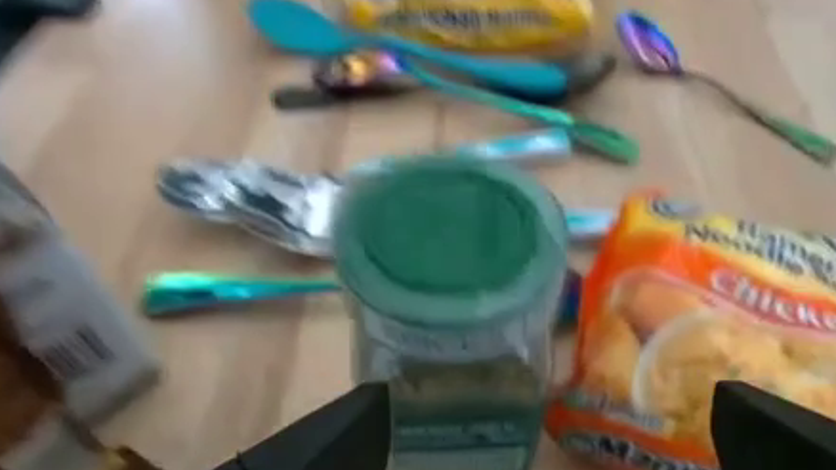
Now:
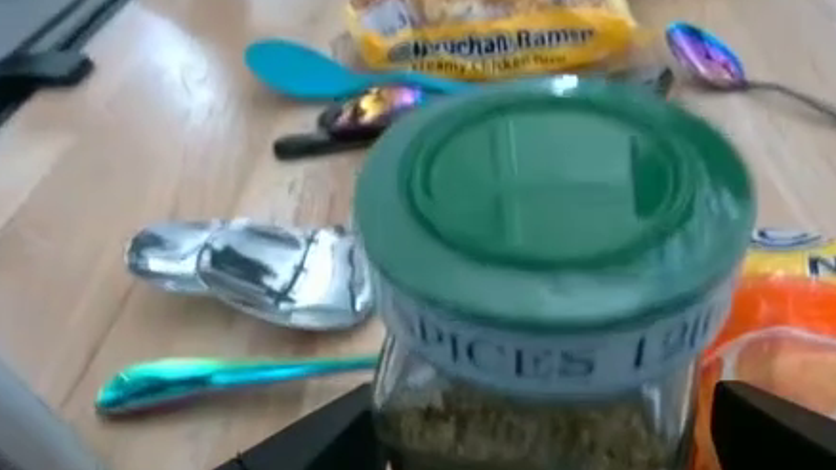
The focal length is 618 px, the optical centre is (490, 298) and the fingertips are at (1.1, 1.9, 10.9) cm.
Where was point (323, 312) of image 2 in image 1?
[322, 242]
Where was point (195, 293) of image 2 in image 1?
[222, 221]
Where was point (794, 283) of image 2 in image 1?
[668, 243]
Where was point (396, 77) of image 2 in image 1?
[380, 40]
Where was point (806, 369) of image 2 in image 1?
[659, 296]
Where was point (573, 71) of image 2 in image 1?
[534, 49]
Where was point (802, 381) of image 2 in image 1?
[657, 306]
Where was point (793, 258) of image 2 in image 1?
[675, 225]
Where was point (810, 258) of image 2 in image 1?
[687, 226]
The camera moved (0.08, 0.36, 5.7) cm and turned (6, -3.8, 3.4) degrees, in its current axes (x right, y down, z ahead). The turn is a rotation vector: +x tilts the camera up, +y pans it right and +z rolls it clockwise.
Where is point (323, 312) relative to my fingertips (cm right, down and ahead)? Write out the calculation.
In image 1: (322, 242)
Lens distortion: small
Without the rotation = (322, 242) rotated by (-6, 3.8, -3.4) degrees = (365, 316)
Shift in x = 365 - 323 = 42 px
Pixels from centre = 365 - 490 = -125 px
Depth = (focal length × move right - pixels from centre × move ahead) / shift = (618 × 0.08 - (-125) × 5.7) / 42 = (49.44 - (-712.5)) / 42 = 761.94 / 42 = 18.1 cm
Right of the camera = (x - centre x) × depth / focal length = (323 - 490) × 18.1 / 618 = -4.9 cm
Down from the camera = (y - centre y) × depth / focal length = (312 - 298) × 18.1 / 618 = 0.4 cm
Offset = (right, down, depth) - fingertips = (-4.9, 0.4, 18.1) - (1.1, 1.9, 10.9) = (-6.0, -1.5, 7.2) cm
Is that point where the fingertips would close? no
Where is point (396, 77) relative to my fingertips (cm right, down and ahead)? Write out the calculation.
In image 1: (380, 40)
Lens distortion: small
Without the rotation = (380, 40) rotated by (-6, 3.8, -3.4) degrees = (413, 121)
Shift in y = 121 - 77 = 44 px
Pixels from centre = 121 - 298 = -177 px
Depth = (focal length × move down - pixels from centre × move ahead) / shift = (618 × 0.36 - (-177) × 5.7) / 44 = (222.48 - (-1008.9)) / 44 = 1231.38 / 44 = 28.0 cm
Right of the camera = (x - centre x) × depth / focal length = (396 - 490) × 28.0 / 618 = -4.3 cm
Down from the camera = (y - centre y) × depth / focal length = (77 - 298) × 28.0 / 618 = -10.0 cm
Offset = (right, down, depth) - fingertips = (-4.3, -10.0, 28.0) - (1.1, 1.9, 10.9) = (-5.4, -11.9, 17.1) cm
Is that point where the fingertips would close? no
